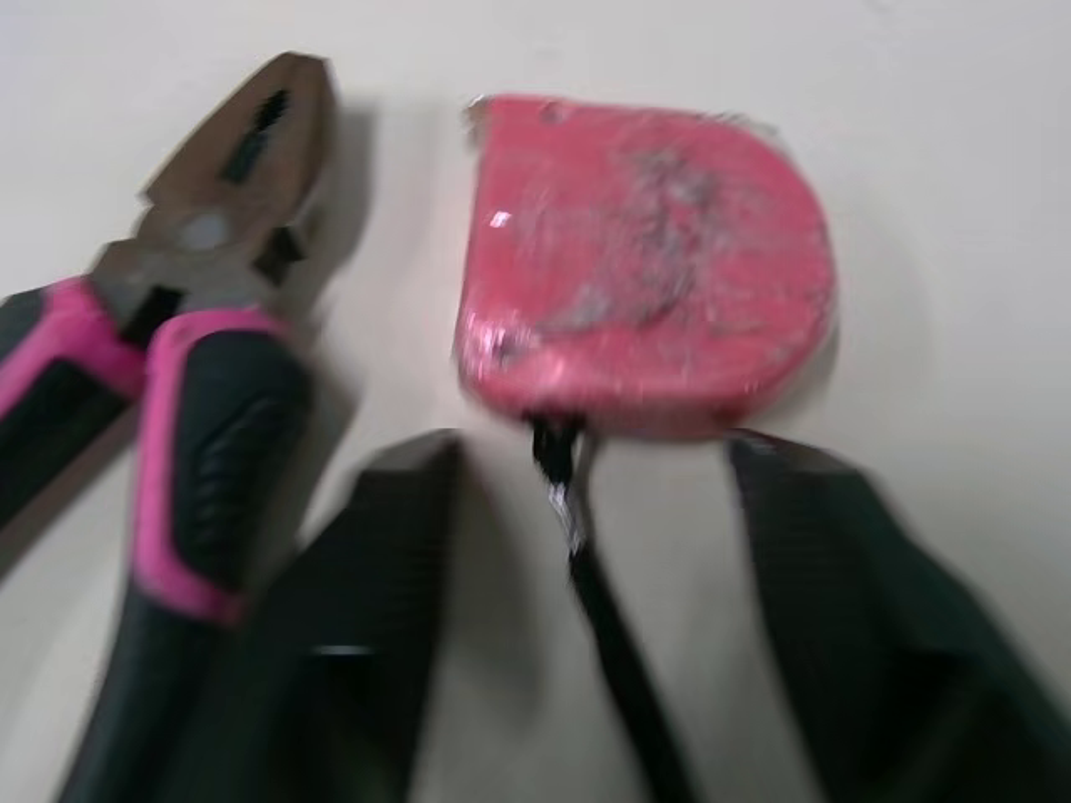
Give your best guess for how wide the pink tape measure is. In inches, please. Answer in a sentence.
It's about 2.3 inches across.
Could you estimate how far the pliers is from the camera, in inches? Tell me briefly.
Roughly 3.6 inches from the viewpoint.
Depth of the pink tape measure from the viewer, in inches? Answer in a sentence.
I'd estimate 4.1 inches.
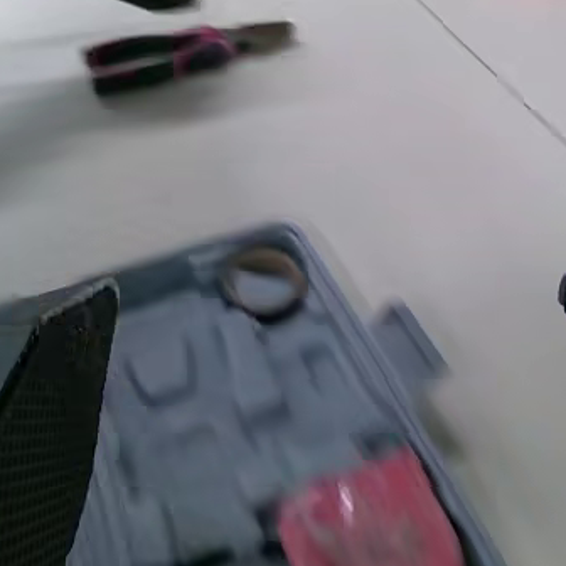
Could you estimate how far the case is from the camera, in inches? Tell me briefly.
Roughly 9.6 inches from the viewpoint.
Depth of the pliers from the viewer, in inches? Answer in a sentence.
I'd estimate 18.3 inches.
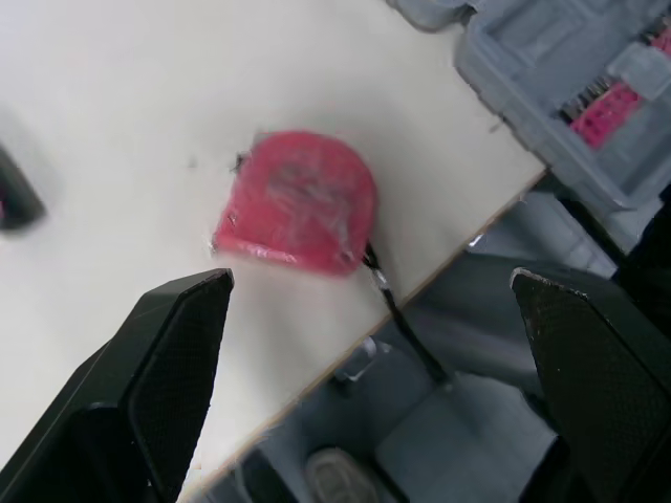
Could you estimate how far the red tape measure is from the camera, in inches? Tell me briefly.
Roughly 6.4 inches from the viewpoint.
